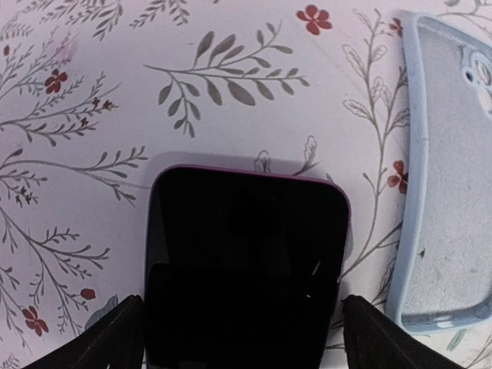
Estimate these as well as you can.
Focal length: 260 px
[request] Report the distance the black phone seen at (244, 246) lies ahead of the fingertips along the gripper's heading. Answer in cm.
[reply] 1.0 centimetres
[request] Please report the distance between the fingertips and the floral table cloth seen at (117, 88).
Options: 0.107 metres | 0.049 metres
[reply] 0.107 metres
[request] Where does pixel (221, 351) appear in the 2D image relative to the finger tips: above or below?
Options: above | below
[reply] below
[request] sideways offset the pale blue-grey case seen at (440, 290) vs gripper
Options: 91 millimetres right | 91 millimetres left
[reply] 91 millimetres right
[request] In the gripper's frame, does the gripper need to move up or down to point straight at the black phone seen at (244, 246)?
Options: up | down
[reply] up
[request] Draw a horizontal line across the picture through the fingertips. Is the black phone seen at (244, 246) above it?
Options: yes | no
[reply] yes
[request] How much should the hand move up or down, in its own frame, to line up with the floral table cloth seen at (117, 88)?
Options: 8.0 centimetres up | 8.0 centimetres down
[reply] 8.0 centimetres up
